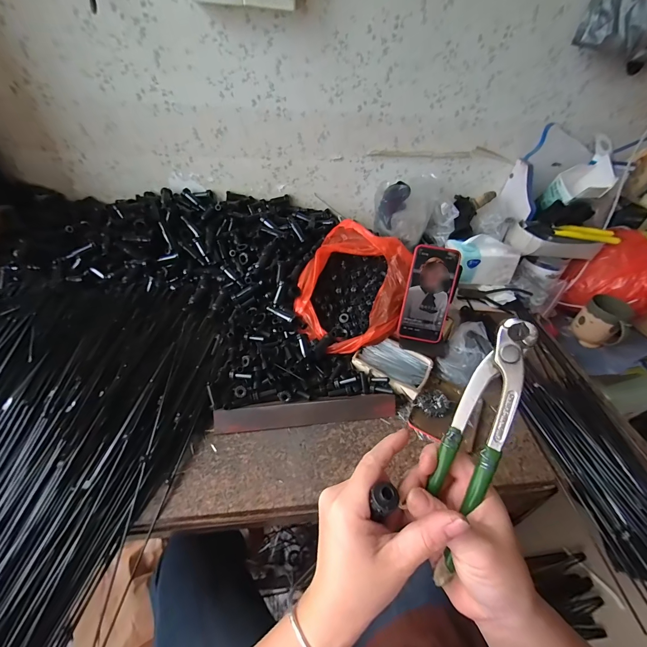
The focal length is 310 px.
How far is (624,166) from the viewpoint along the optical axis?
2.223ft

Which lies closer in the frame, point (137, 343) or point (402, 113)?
point (137, 343)

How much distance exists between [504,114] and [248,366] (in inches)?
30.82

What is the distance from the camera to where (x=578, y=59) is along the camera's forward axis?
654 millimetres

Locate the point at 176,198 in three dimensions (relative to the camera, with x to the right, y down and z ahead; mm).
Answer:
(-345, -293, 737)

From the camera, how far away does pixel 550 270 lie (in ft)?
2.493

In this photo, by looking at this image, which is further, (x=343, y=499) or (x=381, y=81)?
(x=381, y=81)

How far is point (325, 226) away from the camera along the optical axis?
29.53 inches

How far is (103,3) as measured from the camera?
1.741 feet

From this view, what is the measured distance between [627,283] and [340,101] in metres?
0.755

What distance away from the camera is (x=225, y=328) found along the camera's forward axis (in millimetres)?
565

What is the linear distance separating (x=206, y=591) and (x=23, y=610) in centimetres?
22.8

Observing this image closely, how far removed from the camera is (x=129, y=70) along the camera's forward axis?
0.591m

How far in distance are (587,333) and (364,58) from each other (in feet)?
2.550

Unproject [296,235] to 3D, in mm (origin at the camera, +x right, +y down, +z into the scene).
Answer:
(-60, -196, 698)

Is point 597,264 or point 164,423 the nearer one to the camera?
point 164,423

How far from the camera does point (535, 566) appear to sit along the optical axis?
106.7 cm

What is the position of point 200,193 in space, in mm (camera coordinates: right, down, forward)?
(-296, -314, 756)

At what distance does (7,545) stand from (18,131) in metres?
0.761

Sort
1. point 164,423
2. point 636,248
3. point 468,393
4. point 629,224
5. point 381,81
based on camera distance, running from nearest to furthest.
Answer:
point 468,393 < point 164,423 < point 381,81 < point 636,248 < point 629,224

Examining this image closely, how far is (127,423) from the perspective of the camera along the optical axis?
16.93 inches

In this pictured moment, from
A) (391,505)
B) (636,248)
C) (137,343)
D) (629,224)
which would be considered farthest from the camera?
(629,224)

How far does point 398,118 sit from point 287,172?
0.896 ft
